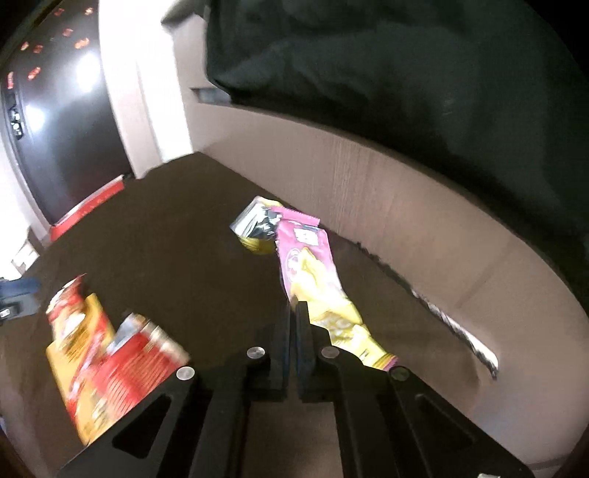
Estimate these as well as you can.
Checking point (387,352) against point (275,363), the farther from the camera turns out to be point (387,352).
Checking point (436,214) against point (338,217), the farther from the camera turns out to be point (338,217).
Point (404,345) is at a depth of 14.6 centimeters.
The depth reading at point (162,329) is 15.4 centimeters.
